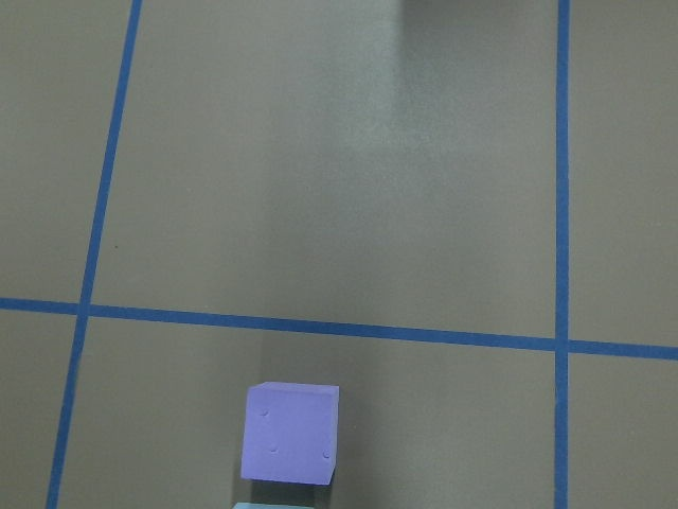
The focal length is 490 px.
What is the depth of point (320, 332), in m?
0.407
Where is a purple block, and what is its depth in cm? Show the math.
Pixel: (290, 418)
Edge pixels: (244, 430), (335, 435)
Apparent size = √((335 − 244)² + (435 − 430)²) = 91 px
Actual size ≈ 6.3 cm
Depth = focal length × actual size / apparent size = 490 × 6.3 / 91 = 33.9 cm
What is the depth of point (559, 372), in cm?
38.9
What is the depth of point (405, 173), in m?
0.426
